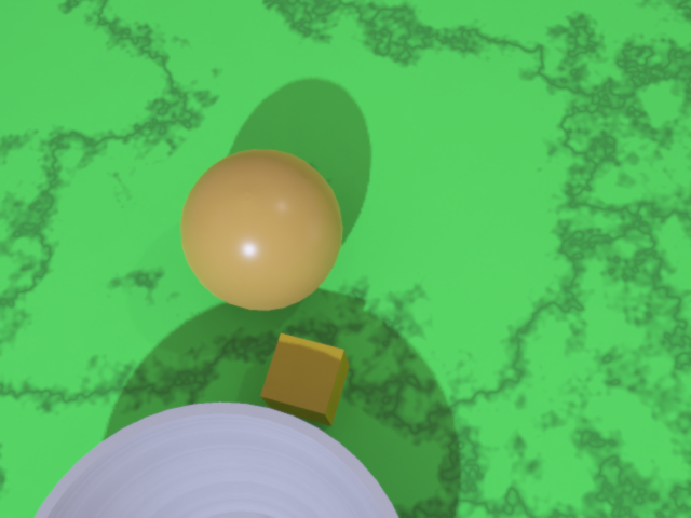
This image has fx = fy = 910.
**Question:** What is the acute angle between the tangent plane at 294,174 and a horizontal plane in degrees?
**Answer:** 39

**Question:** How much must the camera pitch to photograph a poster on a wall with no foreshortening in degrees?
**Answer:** 69

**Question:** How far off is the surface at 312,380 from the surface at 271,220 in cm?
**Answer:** 6.5

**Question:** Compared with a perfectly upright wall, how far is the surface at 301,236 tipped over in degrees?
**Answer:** 42

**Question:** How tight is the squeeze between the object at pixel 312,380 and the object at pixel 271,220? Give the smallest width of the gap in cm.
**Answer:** 1.0

